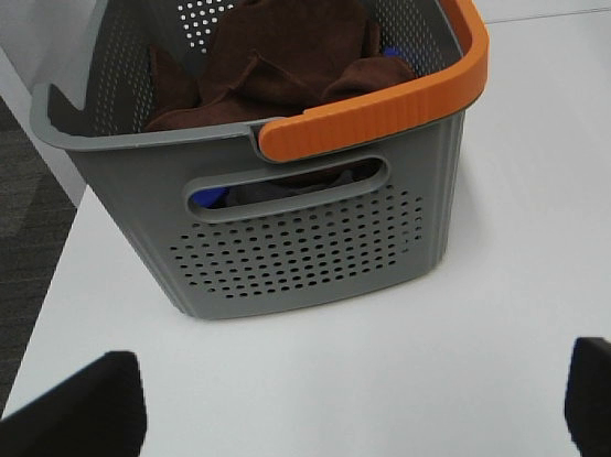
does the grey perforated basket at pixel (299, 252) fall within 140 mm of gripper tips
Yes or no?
No
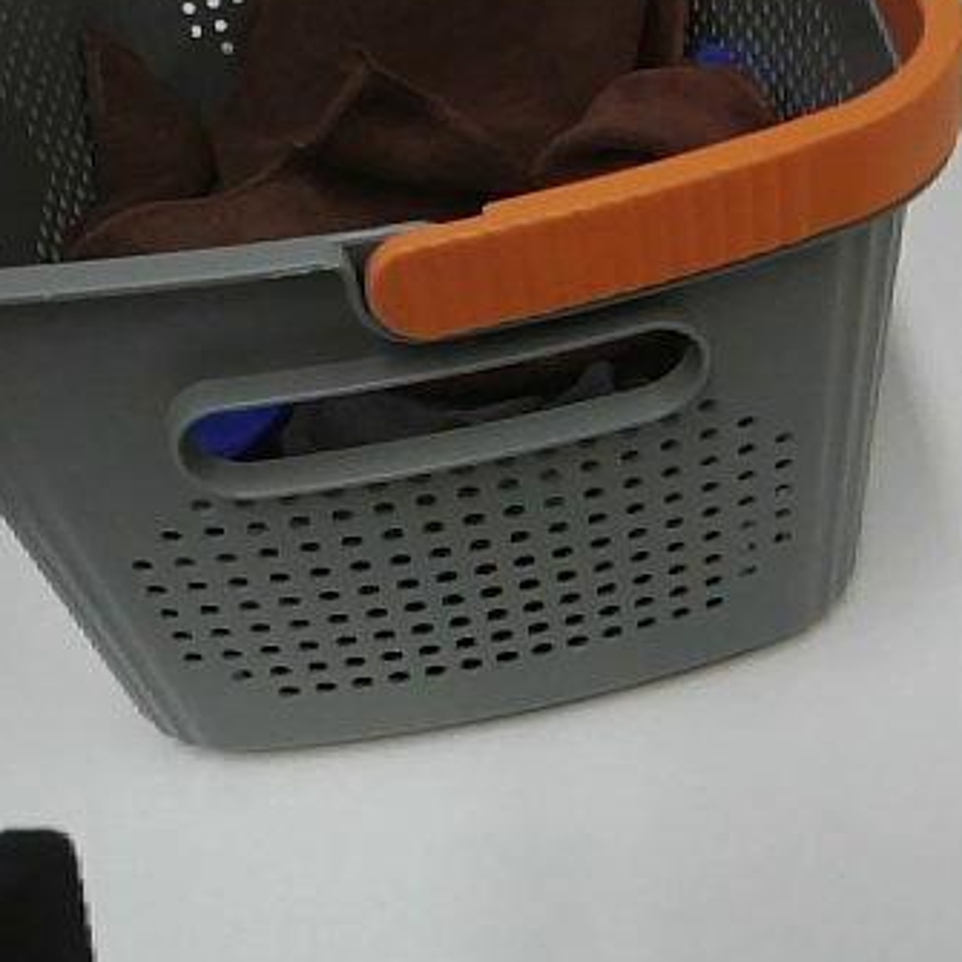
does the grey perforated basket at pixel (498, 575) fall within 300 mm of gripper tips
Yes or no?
Yes
